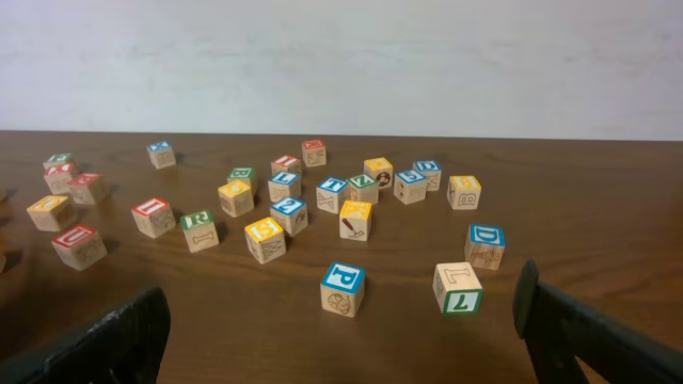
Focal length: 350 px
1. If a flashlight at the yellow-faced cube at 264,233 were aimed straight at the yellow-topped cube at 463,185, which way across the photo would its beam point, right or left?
right
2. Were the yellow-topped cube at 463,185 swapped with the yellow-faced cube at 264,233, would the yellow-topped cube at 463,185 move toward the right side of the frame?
no
